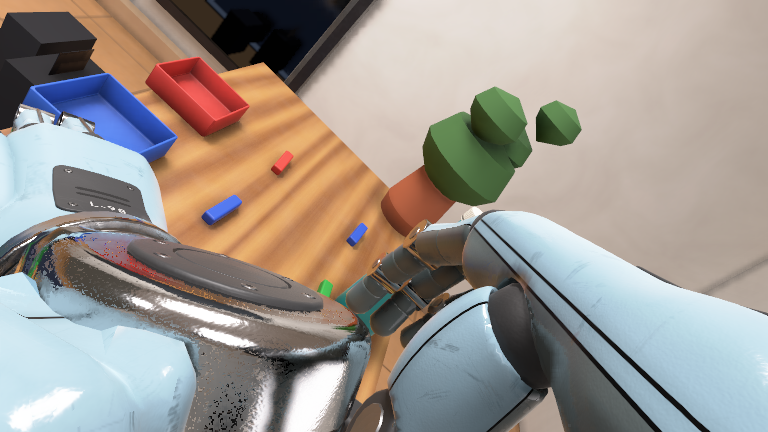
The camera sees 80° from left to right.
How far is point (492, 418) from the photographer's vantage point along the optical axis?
0.333 feet

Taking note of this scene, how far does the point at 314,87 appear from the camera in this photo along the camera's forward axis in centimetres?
209.5

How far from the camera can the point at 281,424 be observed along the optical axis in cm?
7.2

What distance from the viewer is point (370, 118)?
6.902 ft

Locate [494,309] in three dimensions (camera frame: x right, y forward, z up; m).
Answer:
(0.025, 0.106, -0.022)

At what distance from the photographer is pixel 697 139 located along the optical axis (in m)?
1.873

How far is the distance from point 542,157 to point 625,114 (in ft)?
1.188

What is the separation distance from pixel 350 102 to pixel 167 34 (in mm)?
913

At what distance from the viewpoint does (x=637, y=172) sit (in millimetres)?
1972

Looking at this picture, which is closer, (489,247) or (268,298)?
(268,298)

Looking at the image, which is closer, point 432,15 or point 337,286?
point 337,286

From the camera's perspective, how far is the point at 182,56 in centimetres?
211.1

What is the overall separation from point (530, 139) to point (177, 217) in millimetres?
1773

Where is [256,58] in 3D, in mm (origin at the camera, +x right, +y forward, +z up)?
(-565, 2031, 698)

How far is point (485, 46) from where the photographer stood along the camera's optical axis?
188.4cm

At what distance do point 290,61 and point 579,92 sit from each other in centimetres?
123.3

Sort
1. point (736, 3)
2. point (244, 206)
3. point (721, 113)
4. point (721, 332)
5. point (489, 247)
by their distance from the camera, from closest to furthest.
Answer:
point (721, 332), point (489, 247), point (244, 206), point (736, 3), point (721, 113)

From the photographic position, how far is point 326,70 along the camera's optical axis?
6.733 ft

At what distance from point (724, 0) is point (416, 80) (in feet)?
3.811

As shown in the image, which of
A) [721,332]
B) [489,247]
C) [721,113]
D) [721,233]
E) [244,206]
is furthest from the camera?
[721,233]

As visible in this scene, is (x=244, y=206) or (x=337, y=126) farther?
(x=337, y=126)

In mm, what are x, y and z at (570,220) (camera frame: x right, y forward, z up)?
(863, 2118, -21)

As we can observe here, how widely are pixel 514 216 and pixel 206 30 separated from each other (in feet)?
7.264
